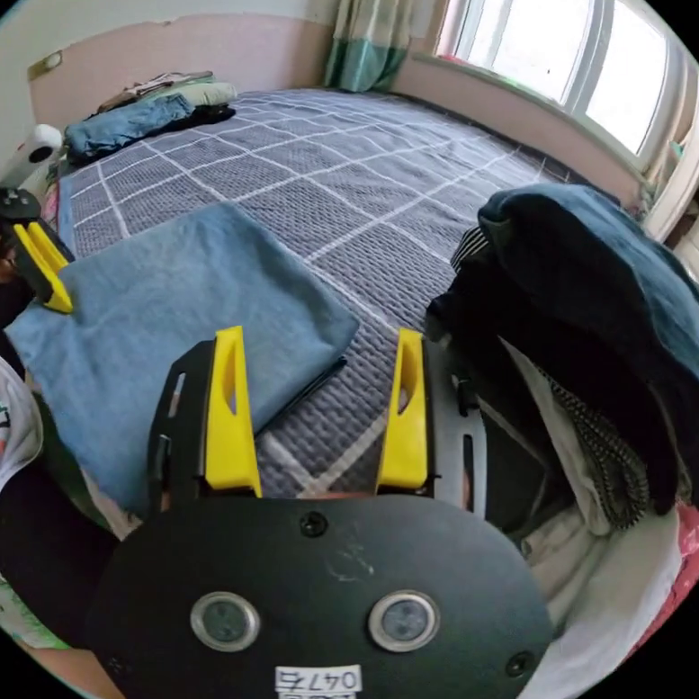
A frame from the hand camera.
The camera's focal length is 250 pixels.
Prompt: Need depth of the spot at pixel (316, 137) from the camera.
Response: 53.2 centimeters

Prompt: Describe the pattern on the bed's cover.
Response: White crisscrossing grid lines on grey

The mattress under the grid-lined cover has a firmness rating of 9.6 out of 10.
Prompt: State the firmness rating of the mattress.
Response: 9.6 out of 10

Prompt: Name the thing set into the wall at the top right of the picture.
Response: A window

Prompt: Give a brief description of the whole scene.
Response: A gripper with yellow-tipped fingers is held over a bed in a bright room, with a second gripper partly visible at the left. A folded blue garment lies in front, a heap of dark and blue clothes sits on the right, and a stack of folded clothes rests at the far left of the bed. Behind the bed are a pink and white wall, a curtain and a window.

